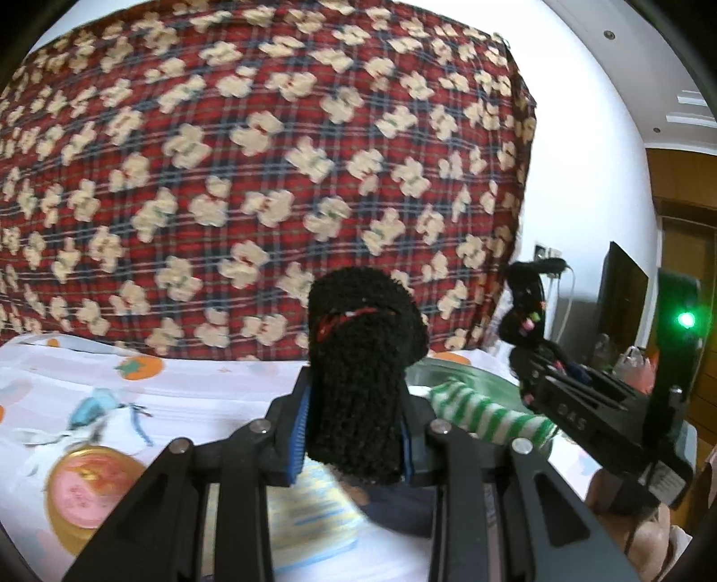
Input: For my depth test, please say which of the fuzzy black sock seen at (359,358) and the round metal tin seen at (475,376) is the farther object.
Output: The round metal tin is further.
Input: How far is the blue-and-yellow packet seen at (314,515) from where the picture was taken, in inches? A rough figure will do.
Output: Roughly 5 in from the viewpoint.
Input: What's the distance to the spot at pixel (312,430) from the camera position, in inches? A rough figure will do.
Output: 4 in from the camera.
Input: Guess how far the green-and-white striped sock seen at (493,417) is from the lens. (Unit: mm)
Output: 255 mm.
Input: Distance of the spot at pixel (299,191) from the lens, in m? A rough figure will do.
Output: Maybe 0.39 m.
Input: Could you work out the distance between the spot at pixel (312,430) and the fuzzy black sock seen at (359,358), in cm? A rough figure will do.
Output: roughly 3 cm
